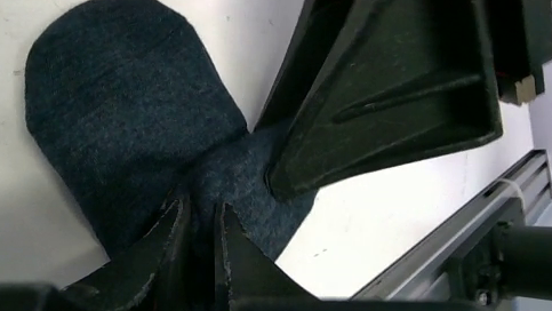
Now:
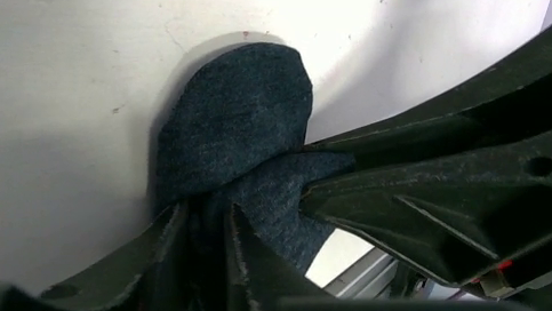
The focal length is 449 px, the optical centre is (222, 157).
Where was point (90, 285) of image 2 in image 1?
on the gripper
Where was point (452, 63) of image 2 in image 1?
hidden
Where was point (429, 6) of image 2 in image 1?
out of view
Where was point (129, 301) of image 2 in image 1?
on the gripper
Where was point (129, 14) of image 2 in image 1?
out of view
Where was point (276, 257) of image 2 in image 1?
on the gripper
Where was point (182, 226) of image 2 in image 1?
on the gripper
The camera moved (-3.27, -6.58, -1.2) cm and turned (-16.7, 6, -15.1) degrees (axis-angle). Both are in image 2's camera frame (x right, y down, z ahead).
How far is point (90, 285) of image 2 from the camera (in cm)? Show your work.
In image 1: it moves with the camera, so can't triangulate
Depth ≈ 7.8 cm
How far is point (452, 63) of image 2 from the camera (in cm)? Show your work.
In image 1: hidden, so can't triangulate
Depth ≈ 33.3 cm
